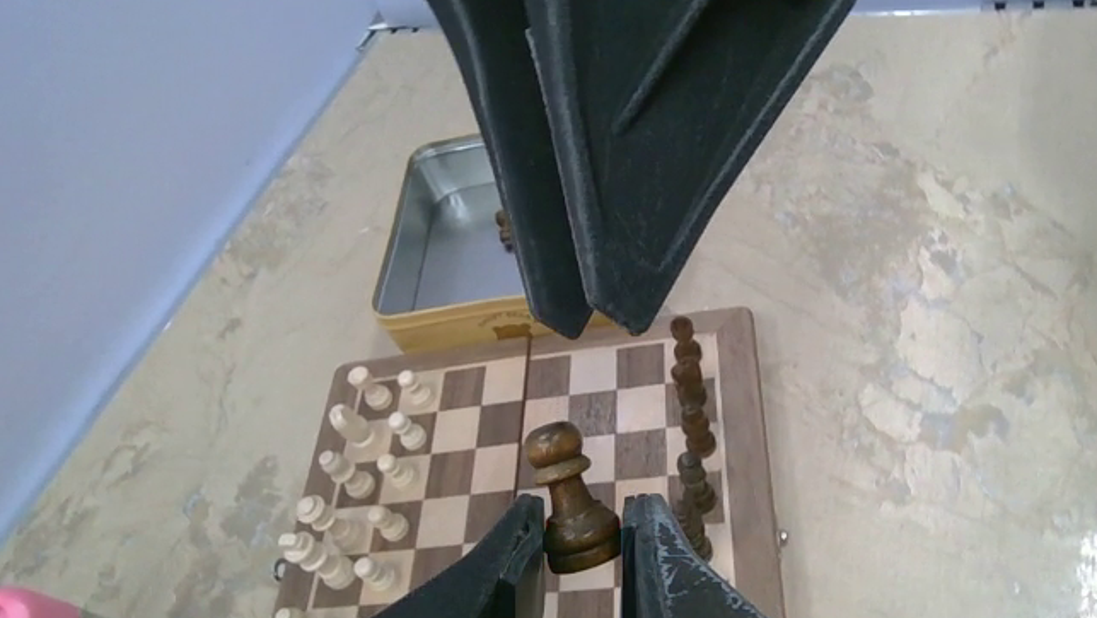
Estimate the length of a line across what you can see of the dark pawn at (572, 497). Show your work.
True span ≈ 2.8 cm
Opposite edges: (553, 422), (590, 568)
Span in the image = √((590 − 553)² + (568 − 422)²) = 151 px
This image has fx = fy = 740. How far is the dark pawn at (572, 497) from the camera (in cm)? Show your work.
Distance = focal length × true span ÷ span in the image = 740 × 2.8 ÷ 151 = 13.7 cm
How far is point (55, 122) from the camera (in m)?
0.55
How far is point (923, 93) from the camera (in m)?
0.56
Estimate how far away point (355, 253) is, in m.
0.61
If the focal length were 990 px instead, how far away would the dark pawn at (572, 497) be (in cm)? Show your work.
Distance = focal length × true span ÷ span in the image = 990 × 2.8 ÷ 151 = 18.4 cm
